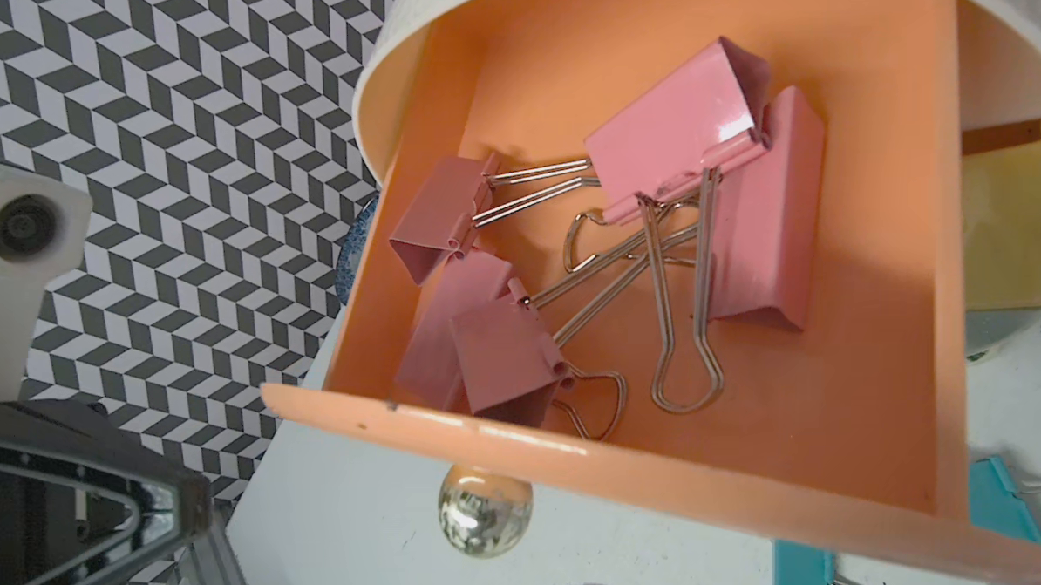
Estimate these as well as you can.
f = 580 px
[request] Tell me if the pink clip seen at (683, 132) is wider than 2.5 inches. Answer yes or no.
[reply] No
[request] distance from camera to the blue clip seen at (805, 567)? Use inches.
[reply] 10.0 inches
